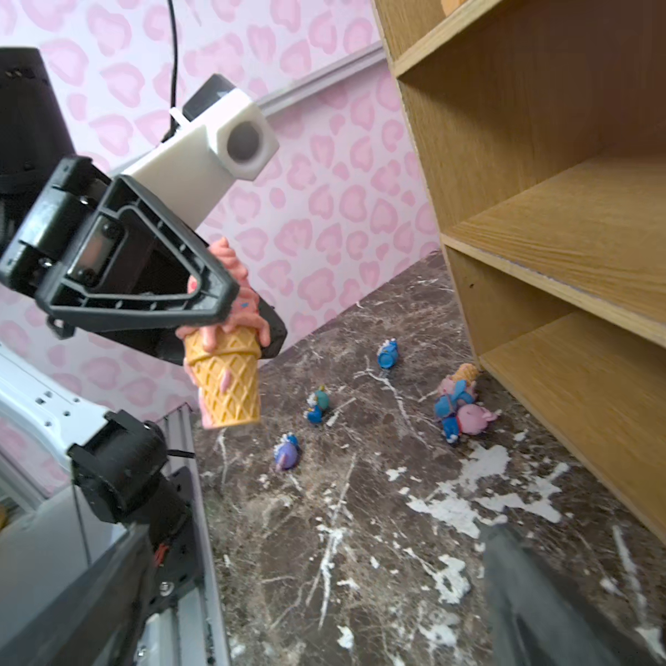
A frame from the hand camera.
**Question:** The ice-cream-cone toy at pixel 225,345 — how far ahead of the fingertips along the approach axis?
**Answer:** 6.7 cm

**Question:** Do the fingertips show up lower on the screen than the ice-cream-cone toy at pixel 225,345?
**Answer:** yes

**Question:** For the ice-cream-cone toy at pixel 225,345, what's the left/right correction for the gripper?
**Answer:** left by 3.7 cm

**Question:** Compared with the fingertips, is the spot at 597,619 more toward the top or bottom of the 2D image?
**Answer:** bottom

